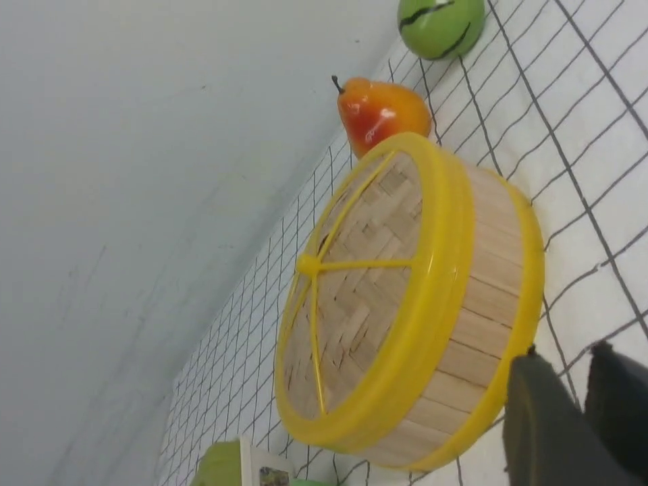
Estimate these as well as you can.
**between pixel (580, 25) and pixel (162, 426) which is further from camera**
pixel (162, 426)

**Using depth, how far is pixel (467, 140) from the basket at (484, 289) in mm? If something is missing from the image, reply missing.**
174

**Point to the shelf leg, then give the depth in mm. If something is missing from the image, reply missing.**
missing

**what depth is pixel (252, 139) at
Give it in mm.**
816

